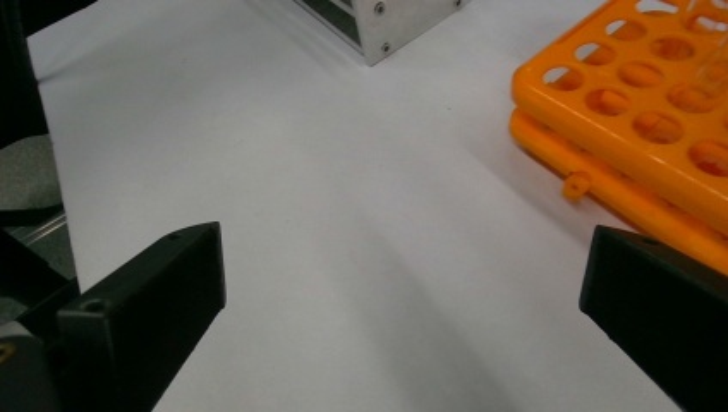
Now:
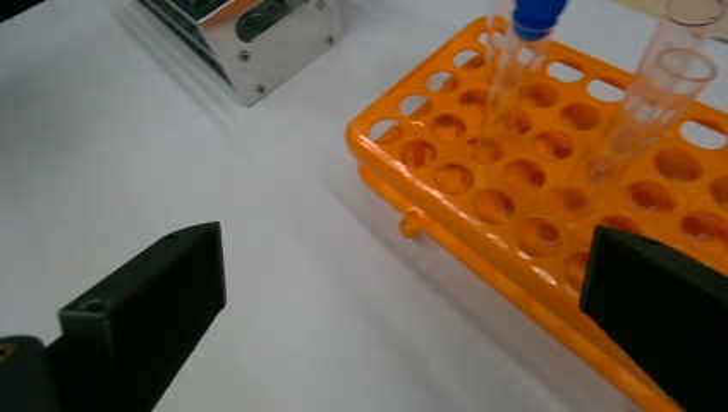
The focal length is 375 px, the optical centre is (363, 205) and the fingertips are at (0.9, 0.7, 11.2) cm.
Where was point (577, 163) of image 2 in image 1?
out of view
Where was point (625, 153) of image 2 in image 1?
out of view
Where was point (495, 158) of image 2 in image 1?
[708, 108]
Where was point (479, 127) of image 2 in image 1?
[682, 75]
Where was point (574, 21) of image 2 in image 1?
out of view
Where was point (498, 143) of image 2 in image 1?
[710, 91]
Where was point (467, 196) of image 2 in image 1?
[677, 149]
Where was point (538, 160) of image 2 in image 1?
out of view
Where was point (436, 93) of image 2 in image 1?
[620, 41]
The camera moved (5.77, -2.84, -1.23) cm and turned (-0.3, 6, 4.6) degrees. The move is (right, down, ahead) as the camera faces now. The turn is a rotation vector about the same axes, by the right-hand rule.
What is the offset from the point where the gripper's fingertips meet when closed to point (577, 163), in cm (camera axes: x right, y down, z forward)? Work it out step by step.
In image 1: out of view, so can't triangulate
Depth: about 16.8 cm
Right of the camera = (x - centre x) * depth / focal length = (577 - 363) * 16.8 / 375 = 9.6 cm
Down from the camera = (y - centre y) * depth / focal length = (163 - 205) * 16.8 / 375 = -1.9 cm
Offset = (right, down, depth) - fingertips = (9.6, -1.9, 16.8) - (0.9, 0.7, 11.2) = (8.7, -2.6, 5.6) cm
Is that point where the fingertips would close? no
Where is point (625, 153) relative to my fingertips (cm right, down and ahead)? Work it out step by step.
In image 1: out of view, so can't triangulate
Depth: about 15.2 cm
Right of the camera = (x - centre x) * depth / focal length = (625 - 363) * 15.2 / 375 = 10.6 cm
Down from the camera = (y - centre y) * depth / focal length = (153 - 205) * 15.2 / 375 = -2.1 cm
Offset = (right, down, depth) - fingertips = (10.6, -2.1, 15.2) - (0.9, 0.7, 11.2) = (9.7, -2.8, 4.0) cm
Is that point where the fingertips would close? no
